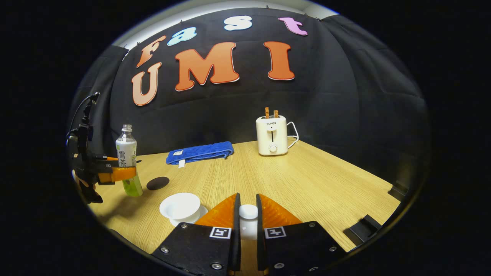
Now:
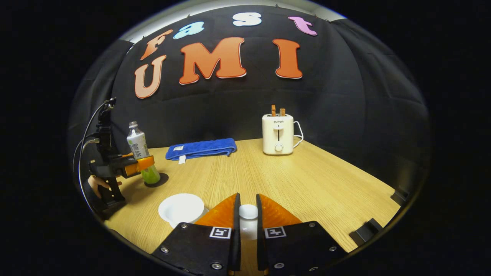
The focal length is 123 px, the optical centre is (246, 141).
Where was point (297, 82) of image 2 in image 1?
[289, 84]
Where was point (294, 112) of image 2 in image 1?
[289, 113]
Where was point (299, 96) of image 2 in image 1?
[292, 97]
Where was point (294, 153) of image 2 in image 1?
[289, 153]
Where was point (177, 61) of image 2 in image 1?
[172, 68]
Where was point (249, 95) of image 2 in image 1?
[243, 98]
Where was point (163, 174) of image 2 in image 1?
[164, 177]
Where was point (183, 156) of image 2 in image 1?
[182, 160]
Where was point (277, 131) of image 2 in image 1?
[271, 132]
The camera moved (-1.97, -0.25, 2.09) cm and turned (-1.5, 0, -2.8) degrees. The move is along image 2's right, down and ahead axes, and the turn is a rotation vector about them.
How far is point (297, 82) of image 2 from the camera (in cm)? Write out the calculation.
Same point in image 1: (289, 84)
Lens distortion: too large to triangulate
Depth by eye ~ 63.0 cm
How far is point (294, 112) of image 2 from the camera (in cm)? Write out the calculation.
Same point in image 1: (289, 113)
Lens distortion: too large to triangulate
Depth by eye ~ 70.8 cm
